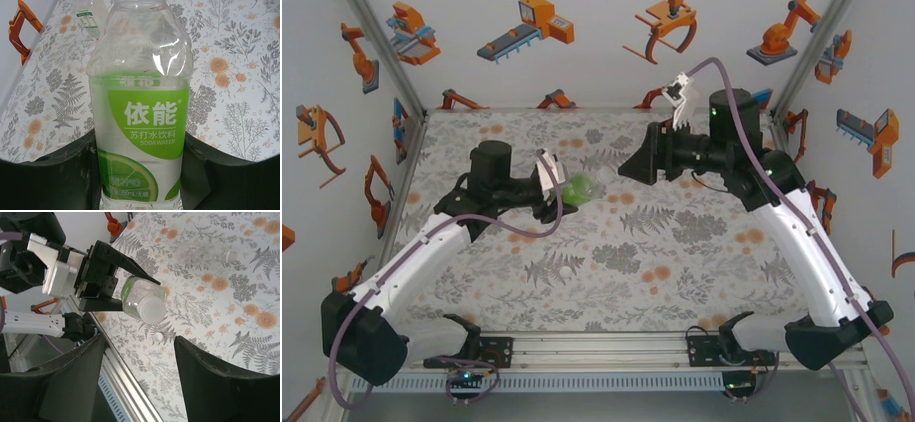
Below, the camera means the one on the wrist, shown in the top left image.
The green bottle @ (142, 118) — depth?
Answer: about 8.5 cm
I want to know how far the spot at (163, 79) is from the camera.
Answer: about 8.1 cm
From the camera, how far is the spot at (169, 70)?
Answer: about 8.2 cm
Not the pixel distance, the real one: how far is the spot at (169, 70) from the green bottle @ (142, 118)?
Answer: about 2.6 cm
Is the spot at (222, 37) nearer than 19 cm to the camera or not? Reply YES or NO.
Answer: NO
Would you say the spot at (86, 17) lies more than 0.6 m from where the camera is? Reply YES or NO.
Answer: NO
